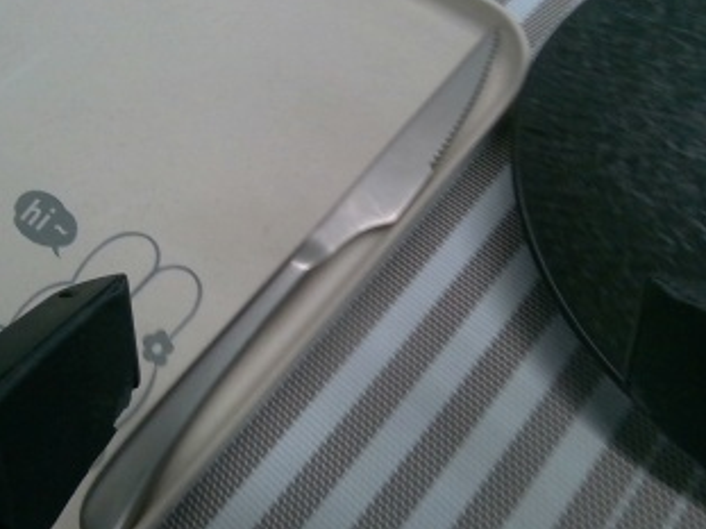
I'd like the distance from the camera to pixel 525,280. A rough figure will do.
18 centimetres.
I'd like the distance from the camera to pixel 611,441. A rough figure will do.
16 centimetres.
I'd like the distance from the camera to pixel 269,359. A rough figure will do.
17 centimetres.
